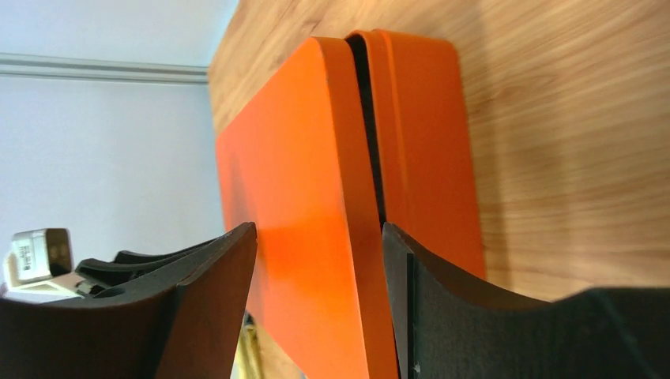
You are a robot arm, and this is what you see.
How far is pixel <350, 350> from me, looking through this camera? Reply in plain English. Close to 16.6 cm.
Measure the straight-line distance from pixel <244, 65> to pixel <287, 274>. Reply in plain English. Approximately 37.0 cm.
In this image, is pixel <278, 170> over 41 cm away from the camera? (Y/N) N
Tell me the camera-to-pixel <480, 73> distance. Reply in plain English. Its depth is about 17.6 cm.
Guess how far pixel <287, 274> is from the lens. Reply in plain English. Depth: 23.3 cm.
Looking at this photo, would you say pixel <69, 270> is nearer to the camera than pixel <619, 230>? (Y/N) N
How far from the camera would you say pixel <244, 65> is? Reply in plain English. It's roughly 49.8 cm from the lens.
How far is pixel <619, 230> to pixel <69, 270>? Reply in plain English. roughly 39.2 cm
